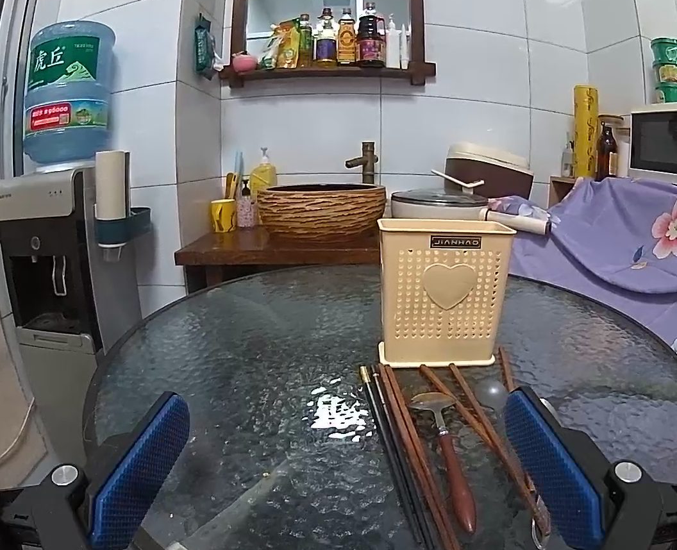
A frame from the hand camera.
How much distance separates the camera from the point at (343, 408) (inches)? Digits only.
14.2

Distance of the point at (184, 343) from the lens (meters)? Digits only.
0.487

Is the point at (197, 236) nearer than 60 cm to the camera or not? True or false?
false

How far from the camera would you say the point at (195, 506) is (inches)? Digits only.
9.3

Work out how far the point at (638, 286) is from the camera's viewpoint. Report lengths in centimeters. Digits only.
71.7

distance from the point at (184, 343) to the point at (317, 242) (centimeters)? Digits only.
62.5

